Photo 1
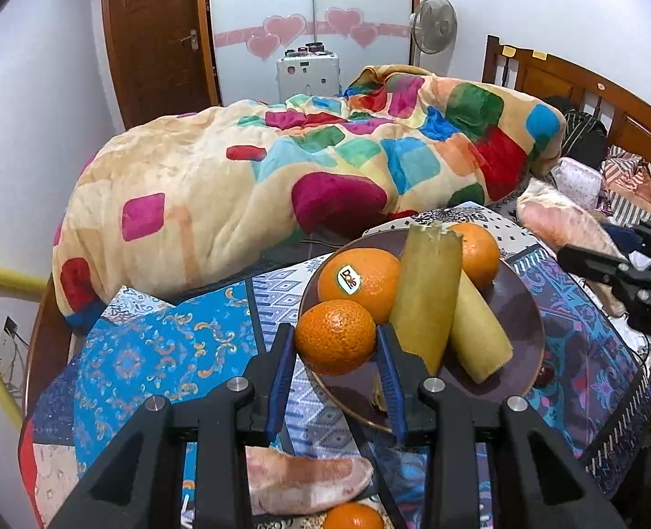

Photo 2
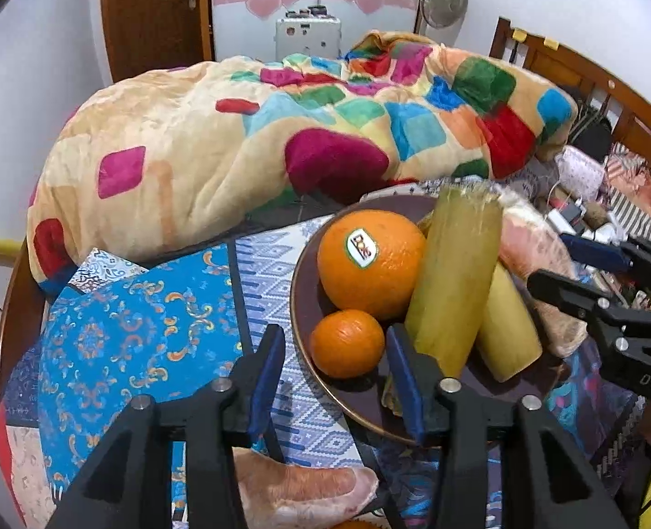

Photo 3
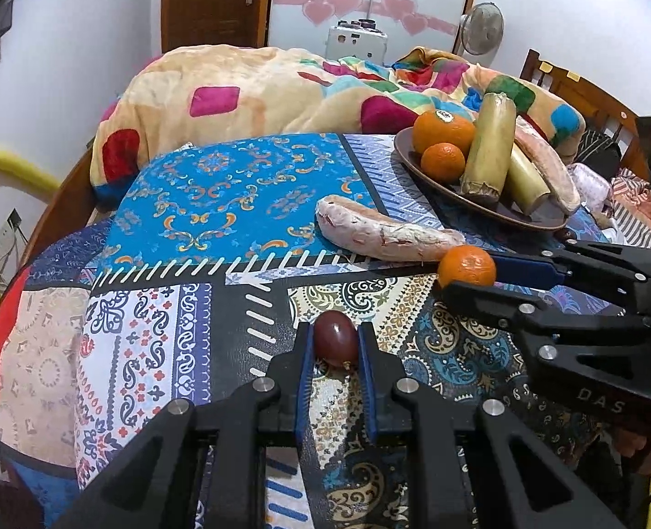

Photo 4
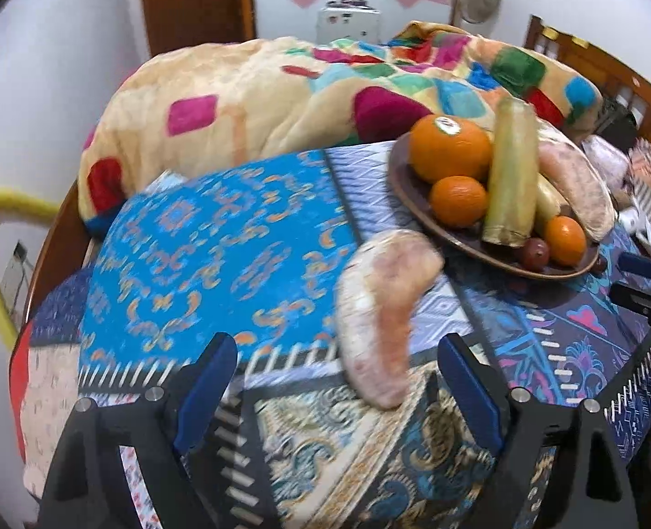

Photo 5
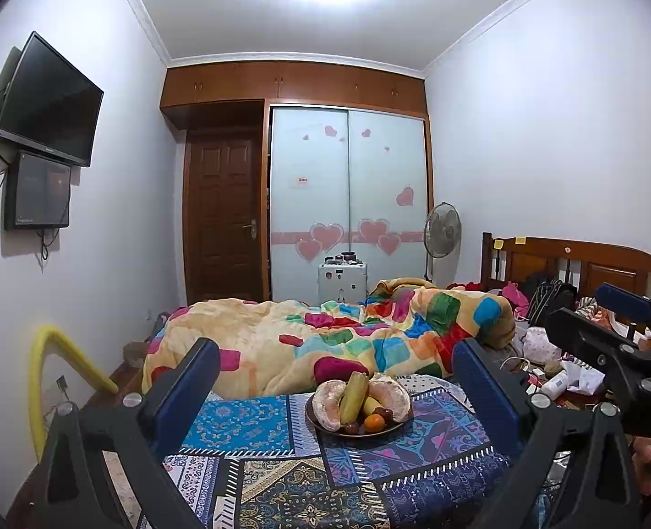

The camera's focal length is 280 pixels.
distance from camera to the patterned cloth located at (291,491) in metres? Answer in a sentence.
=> As far as I can tell, the patterned cloth located at (291,491) is 0.280 m from the camera.
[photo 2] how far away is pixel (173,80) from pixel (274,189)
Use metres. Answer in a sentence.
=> Pixel (173,80) lies at a distance from pixel (274,189) of about 0.553 m.
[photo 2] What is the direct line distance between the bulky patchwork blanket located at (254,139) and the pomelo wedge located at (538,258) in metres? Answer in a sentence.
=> Measured point to point, the bulky patchwork blanket located at (254,139) and the pomelo wedge located at (538,258) are 0.349 m apart.
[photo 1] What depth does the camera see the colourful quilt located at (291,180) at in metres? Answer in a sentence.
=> The distance from the camera to the colourful quilt located at (291,180) is 0.400 m.
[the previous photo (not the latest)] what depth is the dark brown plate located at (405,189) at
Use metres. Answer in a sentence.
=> The estimated depth of the dark brown plate located at (405,189) from the camera is 0.182 m.
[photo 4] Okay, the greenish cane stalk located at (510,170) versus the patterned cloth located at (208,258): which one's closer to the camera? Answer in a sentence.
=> Comparing the greenish cane stalk located at (510,170) with the patterned cloth located at (208,258), the nearer to the camera is the greenish cane stalk.
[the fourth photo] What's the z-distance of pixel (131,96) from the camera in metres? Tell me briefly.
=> The photo places pixel (131,96) at a depth of 0.400 m.
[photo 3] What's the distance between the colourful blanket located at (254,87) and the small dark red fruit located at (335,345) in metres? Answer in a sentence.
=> The distance of the colourful blanket located at (254,87) from the small dark red fruit located at (335,345) is about 0.511 m.
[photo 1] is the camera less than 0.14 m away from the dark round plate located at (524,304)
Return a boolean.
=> false
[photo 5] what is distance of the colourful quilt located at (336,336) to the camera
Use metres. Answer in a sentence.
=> From where the picture was taken, the colourful quilt located at (336,336) is about 0.990 m away.
